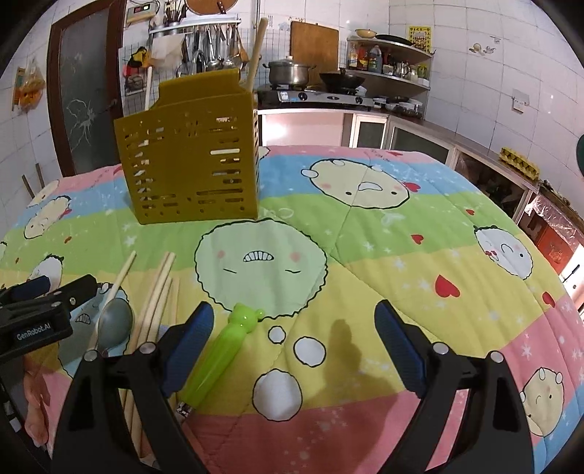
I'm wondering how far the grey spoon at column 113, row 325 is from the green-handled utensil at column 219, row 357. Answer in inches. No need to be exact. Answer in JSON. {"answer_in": 4}
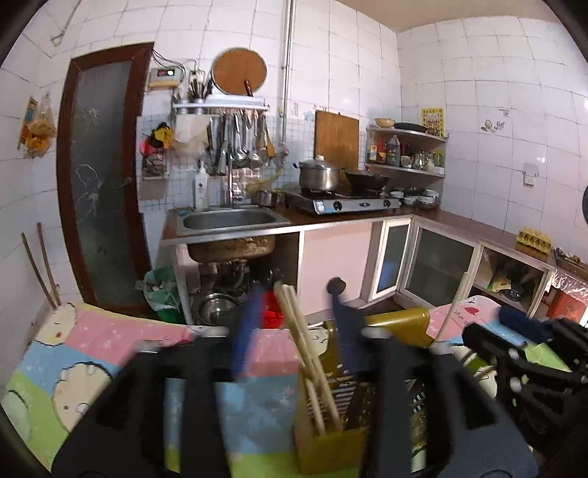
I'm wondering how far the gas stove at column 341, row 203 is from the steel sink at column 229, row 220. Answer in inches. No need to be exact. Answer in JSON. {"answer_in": 23}
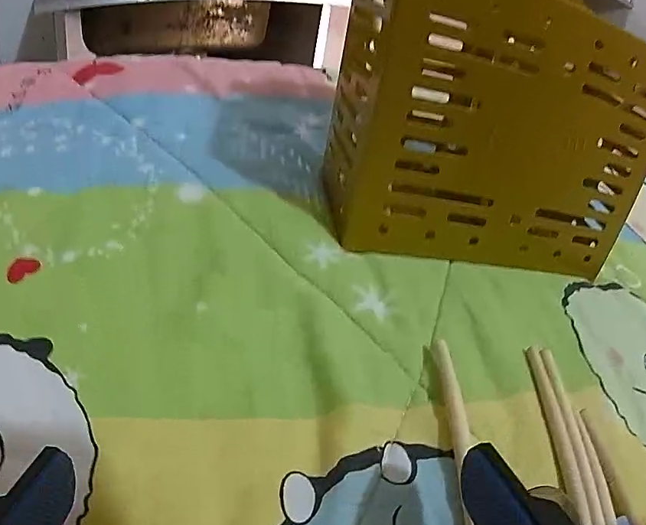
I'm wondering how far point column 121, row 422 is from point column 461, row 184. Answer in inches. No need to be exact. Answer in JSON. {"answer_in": 6}
